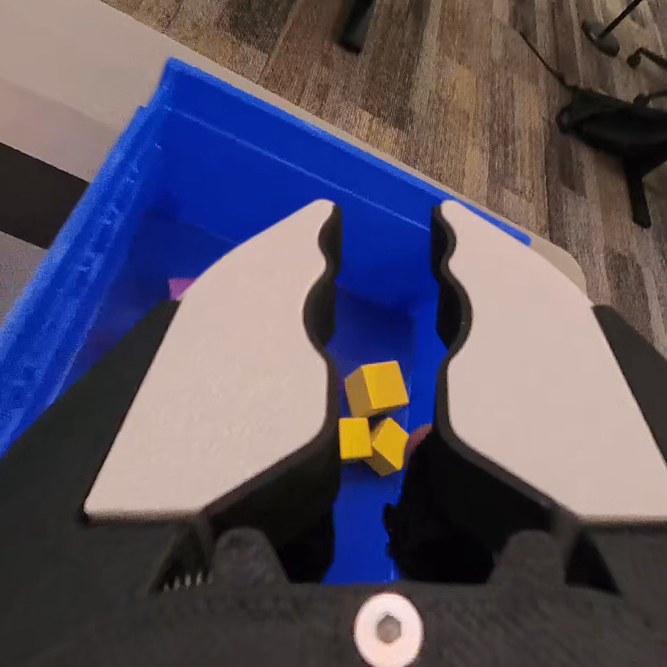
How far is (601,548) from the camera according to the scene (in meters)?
0.06

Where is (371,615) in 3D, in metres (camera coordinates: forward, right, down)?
(0.056, 0.004, 0.025)

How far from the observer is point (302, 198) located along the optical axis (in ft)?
0.99

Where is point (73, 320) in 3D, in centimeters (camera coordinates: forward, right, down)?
(24.7, -10.6, -0.9)

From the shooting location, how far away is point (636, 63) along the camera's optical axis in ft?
8.51

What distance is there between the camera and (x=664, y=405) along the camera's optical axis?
75 mm

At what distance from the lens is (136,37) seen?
1.210ft

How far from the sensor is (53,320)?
217 millimetres

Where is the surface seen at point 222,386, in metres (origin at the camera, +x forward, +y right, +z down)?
(0.082, -0.015, 0.006)

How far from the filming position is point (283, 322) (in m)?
0.09

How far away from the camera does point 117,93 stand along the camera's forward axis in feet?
1.14

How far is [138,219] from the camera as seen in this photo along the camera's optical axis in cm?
30.2
